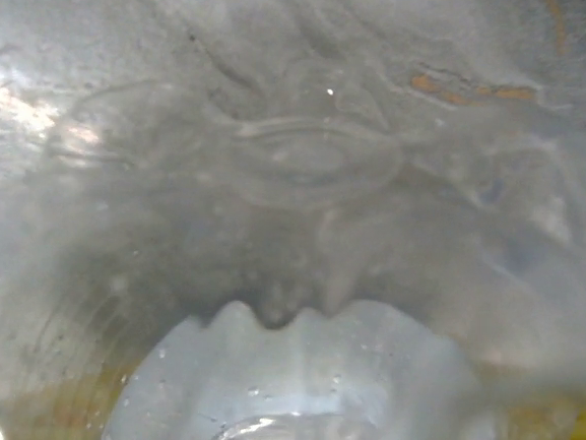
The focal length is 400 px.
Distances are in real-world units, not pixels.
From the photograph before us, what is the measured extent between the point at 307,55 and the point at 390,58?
14 mm

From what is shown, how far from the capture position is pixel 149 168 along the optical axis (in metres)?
0.069

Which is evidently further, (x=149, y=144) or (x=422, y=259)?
(x=422, y=259)

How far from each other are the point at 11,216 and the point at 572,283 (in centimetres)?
12.1

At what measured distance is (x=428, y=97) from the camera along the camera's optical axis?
6.8 cm

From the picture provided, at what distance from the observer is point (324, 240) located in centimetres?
8.3

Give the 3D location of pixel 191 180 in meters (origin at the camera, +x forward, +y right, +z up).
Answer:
(0.072, -0.018, 0.007)

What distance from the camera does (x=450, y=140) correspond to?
72 mm

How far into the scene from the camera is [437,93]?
0.221 ft

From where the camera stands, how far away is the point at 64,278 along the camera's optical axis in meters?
0.079

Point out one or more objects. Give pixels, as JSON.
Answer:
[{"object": "clear bottle", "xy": [297, 383]}]

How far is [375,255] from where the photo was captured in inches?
3.40

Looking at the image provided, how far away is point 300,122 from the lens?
6.8cm

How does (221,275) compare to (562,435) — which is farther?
(221,275)

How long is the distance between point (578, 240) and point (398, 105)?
2.17 inches

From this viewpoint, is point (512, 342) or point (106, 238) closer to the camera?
point (106, 238)

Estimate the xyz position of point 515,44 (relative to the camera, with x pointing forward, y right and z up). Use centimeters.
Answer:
(6.5, 3.7, 2.9)

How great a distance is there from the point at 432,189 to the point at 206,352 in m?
0.061
